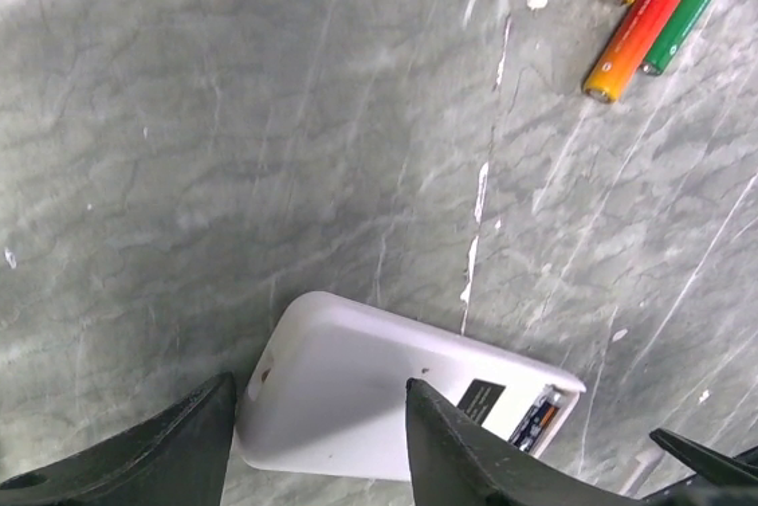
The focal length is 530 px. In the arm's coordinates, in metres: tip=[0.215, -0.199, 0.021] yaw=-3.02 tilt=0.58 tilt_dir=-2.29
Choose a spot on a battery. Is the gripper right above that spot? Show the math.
Battery: at (627, 59)
Spot straight below the gripper: (319, 387)
Error right in the picture ≈ 0.095 m
Error up in the picture ≈ 0.083 m
Picture right, in the arm's axes = (cos(yaw), sin(yaw)) = (cos(-3.02), sin(-3.02)) = (-0.993, -0.121)
Picture up, in the arm's axes = (-sin(yaw), cos(yaw)) = (0.121, -0.993)
Move = error right * picture right + error up * picture up = 0.095 * (-0.993, -0.121) + 0.083 * (0.121, -0.993) = (-0.084, -0.094) m
New position = tip + move = (0.215, -0.199) + (-0.084, -0.094) = (0.131, -0.293) m
Length of the move = sqrt((-0.084)^2 + (-0.094)^2) = 0.126 m
Lined up (within 0.02 m)? 0.126 >= 0.02, so no
